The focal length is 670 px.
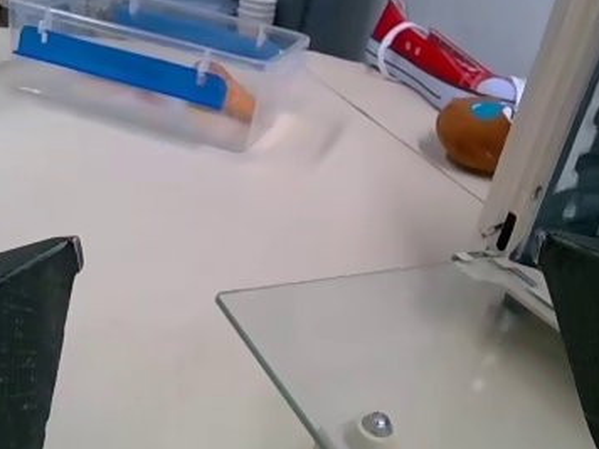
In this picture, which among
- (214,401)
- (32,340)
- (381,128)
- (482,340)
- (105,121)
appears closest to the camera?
(32,340)

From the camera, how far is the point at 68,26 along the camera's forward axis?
18.04 inches

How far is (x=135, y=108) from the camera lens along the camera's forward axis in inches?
19.63

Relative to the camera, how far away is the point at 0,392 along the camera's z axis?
0.240 feet

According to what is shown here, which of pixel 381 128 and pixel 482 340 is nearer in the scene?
pixel 482 340

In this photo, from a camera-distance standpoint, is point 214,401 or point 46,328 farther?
point 214,401

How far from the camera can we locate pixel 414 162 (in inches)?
21.34

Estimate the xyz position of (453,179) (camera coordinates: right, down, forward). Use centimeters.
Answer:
(12.0, -3.6, 52.3)

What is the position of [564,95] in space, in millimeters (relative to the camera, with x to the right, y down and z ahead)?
(117, -57, 293)

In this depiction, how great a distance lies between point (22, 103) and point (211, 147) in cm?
14.4

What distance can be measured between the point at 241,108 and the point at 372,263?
0.172 meters

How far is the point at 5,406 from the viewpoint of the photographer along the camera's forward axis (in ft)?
0.244

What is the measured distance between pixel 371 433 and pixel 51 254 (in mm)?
148

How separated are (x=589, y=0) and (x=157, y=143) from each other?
0.973 feet

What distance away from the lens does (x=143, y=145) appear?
46.0cm

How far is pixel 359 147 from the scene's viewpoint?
550 mm

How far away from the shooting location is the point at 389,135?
1.955 feet

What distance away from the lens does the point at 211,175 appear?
1.440ft

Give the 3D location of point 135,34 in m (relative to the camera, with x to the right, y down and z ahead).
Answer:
(-0.115, -0.134, 0.461)

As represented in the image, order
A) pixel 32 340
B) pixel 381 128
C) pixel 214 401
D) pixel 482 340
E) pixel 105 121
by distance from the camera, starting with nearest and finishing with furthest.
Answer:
pixel 32 340 < pixel 214 401 < pixel 482 340 < pixel 105 121 < pixel 381 128

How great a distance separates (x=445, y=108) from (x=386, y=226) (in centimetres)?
18.9

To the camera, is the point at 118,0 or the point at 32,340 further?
the point at 118,0

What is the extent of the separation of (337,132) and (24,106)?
0.251 m
